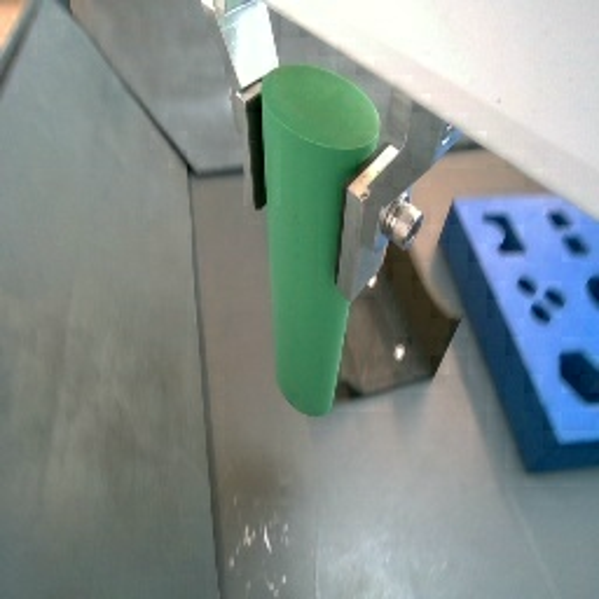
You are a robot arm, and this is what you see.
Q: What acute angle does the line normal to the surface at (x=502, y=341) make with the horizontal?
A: approximately 0°
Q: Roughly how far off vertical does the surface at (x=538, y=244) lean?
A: approximately 89°
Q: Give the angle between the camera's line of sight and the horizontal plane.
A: approximately 49°
